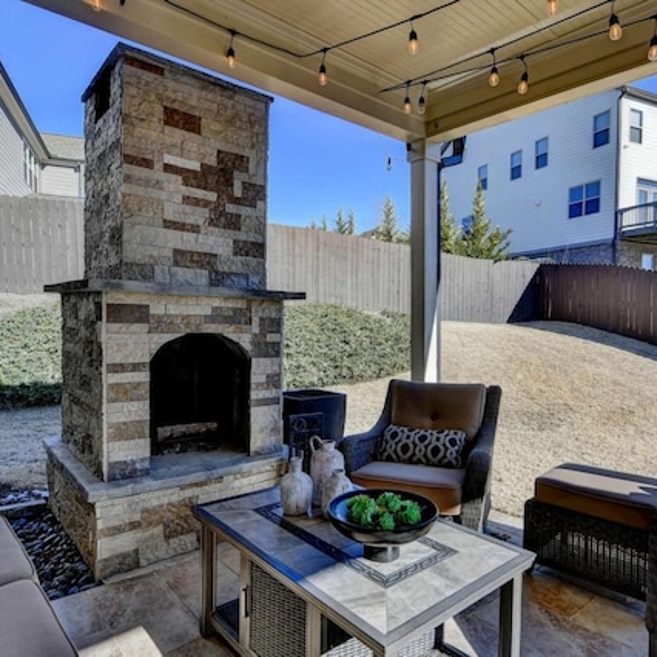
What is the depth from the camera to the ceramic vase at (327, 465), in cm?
225.8
